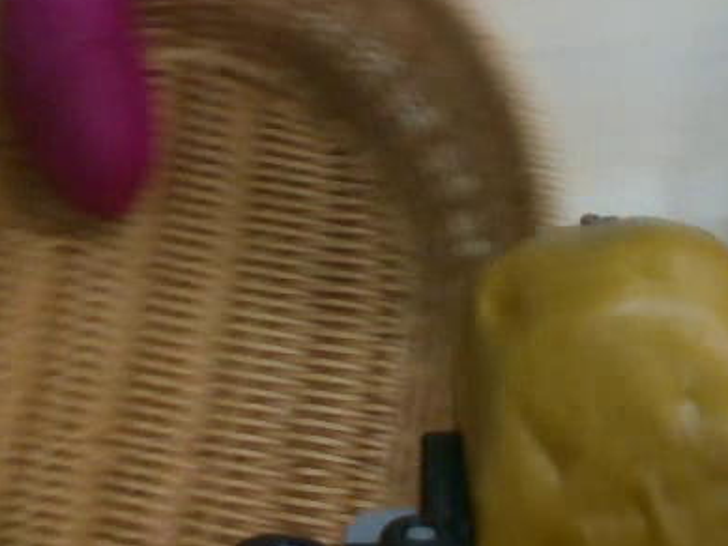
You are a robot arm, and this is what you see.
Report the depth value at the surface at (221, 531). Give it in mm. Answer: 366 mm
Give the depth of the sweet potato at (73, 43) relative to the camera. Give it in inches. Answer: 14 in
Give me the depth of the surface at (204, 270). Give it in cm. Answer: 38 cm
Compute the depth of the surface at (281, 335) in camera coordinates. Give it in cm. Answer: 38 cm
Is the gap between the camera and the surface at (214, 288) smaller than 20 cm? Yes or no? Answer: no
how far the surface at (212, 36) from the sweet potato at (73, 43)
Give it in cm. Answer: 6 cm
